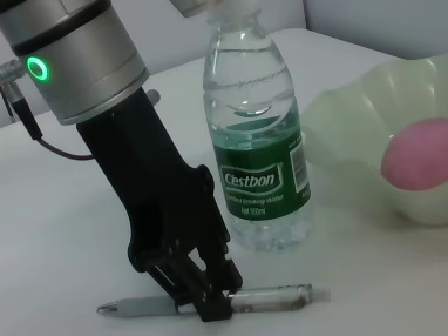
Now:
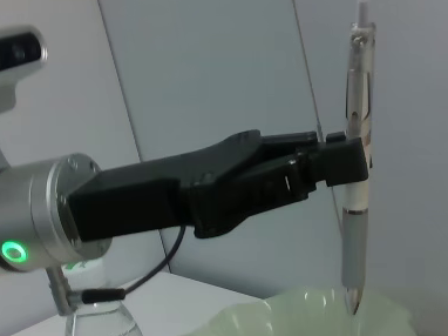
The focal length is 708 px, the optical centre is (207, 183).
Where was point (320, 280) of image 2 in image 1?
out of view
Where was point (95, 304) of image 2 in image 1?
[243, 37]
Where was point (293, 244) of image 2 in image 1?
out of view
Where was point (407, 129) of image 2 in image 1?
out of view
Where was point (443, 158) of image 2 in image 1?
out of view
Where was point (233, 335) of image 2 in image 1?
[387, 95]
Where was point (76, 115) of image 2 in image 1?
out of view
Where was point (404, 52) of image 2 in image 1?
out of view
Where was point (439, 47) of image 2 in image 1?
out of view
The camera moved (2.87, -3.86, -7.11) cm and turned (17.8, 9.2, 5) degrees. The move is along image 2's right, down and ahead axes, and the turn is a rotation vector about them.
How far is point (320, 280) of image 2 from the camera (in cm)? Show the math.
Same point in image 1: out of view, so can't triangulate
Estimated depth ≈ 75.2 cm
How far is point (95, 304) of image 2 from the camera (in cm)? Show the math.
Same point in image 1: (243, 37)
Lens distortion: small
With the camera's turn undone = (243, 37) rotated by (-17.8, -9.2, -5) degrees = (125, 262)
Disparity in y = 262 − 304 = -42 px
Pixels from centre = 262 − 183 = 79 px
Depth = (focal length × move down − pixels from centre × move ahead) ÷ disparity = (708 × (-3.86) − 79 × (-7.11)) ÷ (-42) = (-2732.88 − (-561.69)) ÷ (-42) = -2171.19 ÷ (-42) = 51.7 cm
